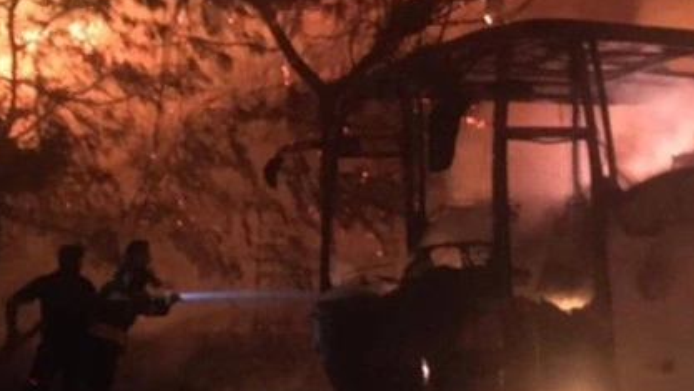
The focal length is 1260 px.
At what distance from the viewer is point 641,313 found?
23.8 feet

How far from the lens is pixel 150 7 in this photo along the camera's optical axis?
11842 mm

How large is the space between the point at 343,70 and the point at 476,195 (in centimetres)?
375

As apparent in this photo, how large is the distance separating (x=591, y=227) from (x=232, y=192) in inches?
233

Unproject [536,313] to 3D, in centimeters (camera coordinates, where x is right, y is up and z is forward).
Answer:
(103, -64, 693)

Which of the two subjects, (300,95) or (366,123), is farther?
(300,95)

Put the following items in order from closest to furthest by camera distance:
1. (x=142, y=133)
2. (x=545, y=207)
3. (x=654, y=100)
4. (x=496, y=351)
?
1. (x=496, y=351)
2. (x=545, y=207)
3. (x=654, y=100)
4. (x=142, y=133)

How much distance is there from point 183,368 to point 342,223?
2.17 metres

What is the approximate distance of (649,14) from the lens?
53.9 ft

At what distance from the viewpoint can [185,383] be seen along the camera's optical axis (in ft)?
37.9

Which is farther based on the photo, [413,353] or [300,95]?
[300,95]

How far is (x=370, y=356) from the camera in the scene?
286 inches

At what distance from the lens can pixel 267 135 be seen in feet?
42.2

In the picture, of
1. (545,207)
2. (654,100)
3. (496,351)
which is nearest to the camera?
(496,351)

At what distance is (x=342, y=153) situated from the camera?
28.7ft

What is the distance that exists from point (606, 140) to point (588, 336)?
3.65 ft

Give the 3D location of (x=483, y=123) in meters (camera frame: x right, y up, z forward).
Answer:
(1.09, 0.57, 10.12)

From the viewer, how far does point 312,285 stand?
12.9 metres

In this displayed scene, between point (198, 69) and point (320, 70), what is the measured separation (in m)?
1.44

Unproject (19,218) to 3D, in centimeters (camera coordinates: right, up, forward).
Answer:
(-293, -21, 1118)

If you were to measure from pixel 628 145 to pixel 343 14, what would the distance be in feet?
12.1

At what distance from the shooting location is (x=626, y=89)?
972 cm

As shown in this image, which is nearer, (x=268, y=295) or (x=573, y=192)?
(x=573, y=192)
